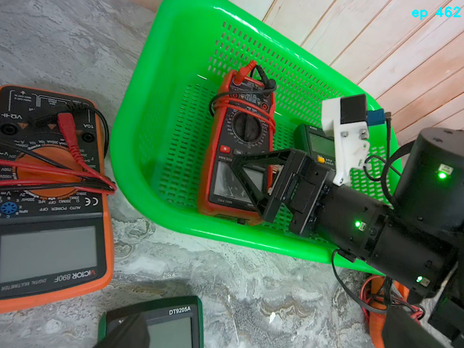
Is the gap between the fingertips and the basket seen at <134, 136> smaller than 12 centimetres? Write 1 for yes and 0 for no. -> 0
